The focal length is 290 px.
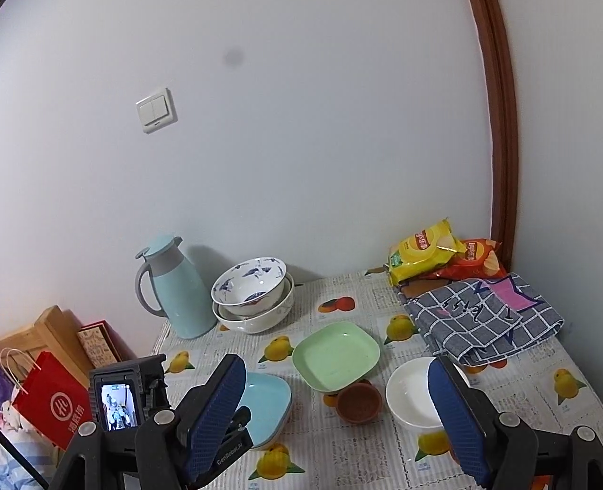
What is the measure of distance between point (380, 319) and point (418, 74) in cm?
56.0

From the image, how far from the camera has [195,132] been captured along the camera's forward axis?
603mm

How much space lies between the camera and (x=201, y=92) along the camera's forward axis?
0.562m

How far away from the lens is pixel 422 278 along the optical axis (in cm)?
62.6

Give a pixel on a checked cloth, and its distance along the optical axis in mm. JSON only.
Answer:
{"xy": [483, 320], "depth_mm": 445}

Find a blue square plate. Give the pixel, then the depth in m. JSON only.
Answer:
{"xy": [267, 405], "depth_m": 0.432}

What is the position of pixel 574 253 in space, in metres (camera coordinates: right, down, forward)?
(0.569, -0.005, 0.414)

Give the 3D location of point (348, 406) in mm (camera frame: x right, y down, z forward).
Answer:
(67, 243, 388)

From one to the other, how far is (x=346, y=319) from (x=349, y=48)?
1.942ft

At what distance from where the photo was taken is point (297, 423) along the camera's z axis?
403 millimetres

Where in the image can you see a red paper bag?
(54,401)

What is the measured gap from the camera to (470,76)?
0.542 metres

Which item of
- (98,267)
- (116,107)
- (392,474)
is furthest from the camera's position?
(98,267)

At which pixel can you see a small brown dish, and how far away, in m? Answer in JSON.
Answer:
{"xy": [358, 403], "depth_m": 0.390}

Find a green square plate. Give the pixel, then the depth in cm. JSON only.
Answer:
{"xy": [336, 353], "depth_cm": 51.5}

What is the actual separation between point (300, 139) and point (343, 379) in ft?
1.637

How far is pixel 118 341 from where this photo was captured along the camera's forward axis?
852 millimetres

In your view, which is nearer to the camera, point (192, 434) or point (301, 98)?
point (192, 434)

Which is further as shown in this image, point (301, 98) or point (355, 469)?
point (301, 98)

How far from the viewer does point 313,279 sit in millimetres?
765

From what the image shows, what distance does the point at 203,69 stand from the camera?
1.764ft

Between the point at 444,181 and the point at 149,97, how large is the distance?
740mm

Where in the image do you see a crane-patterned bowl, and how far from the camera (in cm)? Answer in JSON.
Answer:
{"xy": [251, 282], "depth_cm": 71.5}
